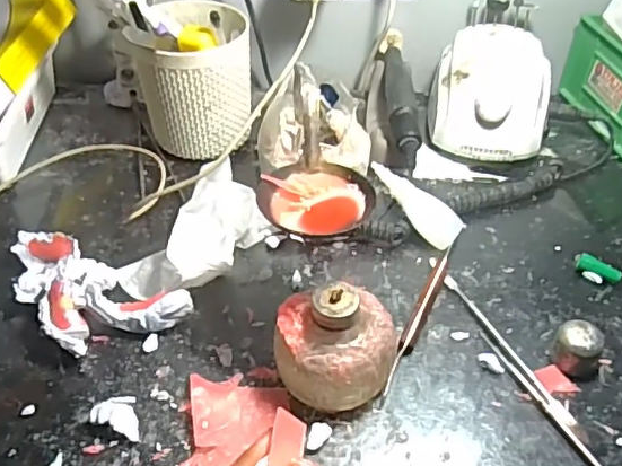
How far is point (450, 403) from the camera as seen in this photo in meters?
0.398

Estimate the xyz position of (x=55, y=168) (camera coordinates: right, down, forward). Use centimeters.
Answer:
(-22.1, -5.6, 56.1)

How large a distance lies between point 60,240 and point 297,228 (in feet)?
0.652

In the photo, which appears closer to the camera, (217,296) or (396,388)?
(396,388)

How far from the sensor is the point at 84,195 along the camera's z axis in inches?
21.13

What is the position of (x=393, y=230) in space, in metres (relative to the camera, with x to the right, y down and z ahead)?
(0.066, -0.002, 0.495)

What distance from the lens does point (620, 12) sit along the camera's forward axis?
55.4 cm

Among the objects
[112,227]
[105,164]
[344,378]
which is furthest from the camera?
[105,164]

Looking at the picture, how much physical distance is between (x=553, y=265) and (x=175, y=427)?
1.000 ft

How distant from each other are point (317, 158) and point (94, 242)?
7.94 inches

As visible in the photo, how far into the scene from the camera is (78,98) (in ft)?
2.121

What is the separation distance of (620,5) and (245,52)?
1.108 ft

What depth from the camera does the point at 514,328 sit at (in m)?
0.440

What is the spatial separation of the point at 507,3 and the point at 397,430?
427mm

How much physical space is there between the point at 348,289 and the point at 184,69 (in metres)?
0.239

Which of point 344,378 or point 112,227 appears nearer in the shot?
point 344,378

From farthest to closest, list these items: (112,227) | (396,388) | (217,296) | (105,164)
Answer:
(105,164) → (112,227) → (217,296) → (396,388)

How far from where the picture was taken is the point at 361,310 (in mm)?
385

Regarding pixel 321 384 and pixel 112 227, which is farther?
pixel 112 227

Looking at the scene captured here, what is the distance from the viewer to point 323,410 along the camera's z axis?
1.282 feet

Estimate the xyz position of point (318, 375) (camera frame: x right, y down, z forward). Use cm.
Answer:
(0.5, 8.3, 36.7)

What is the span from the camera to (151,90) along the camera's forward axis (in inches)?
20.89

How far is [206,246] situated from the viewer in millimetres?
446
